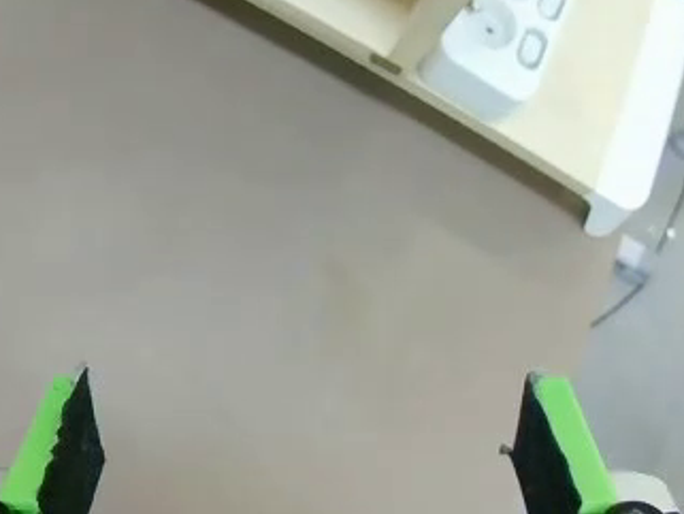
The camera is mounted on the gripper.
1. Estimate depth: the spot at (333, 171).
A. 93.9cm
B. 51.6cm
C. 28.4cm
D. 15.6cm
B
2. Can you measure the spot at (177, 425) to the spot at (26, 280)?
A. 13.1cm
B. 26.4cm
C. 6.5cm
A
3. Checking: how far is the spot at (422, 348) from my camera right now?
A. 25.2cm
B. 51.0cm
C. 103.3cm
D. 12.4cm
B
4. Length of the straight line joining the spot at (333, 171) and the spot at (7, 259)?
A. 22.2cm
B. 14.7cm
A
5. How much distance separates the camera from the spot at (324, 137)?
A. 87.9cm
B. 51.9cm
B
